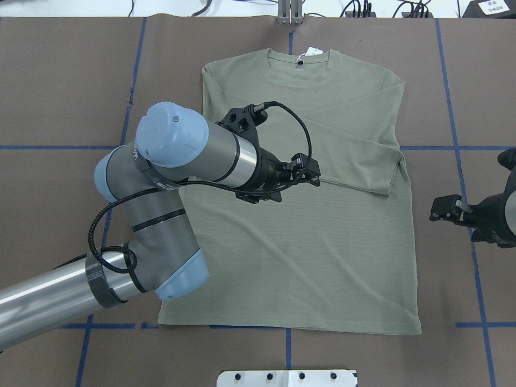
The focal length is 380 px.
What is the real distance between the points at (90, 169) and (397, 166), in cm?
71.4
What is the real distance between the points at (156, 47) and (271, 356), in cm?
81.2
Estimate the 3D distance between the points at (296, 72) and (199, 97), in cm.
25.7
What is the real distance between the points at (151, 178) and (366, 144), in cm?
54.1
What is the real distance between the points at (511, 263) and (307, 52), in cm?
70.9
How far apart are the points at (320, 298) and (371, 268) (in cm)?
12.7
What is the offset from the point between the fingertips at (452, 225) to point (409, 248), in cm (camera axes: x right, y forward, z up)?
-4.9, 11.0, -5.9
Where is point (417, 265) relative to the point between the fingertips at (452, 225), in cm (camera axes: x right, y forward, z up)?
-3.6, 9.7, -9.3
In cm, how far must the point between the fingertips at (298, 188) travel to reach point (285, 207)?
14.4
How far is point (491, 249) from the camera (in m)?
0.819
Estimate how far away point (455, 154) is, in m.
0.898
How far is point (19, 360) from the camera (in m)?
0.731
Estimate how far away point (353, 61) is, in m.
0.987
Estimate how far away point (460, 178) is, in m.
0.877
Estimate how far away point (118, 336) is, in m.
0.744
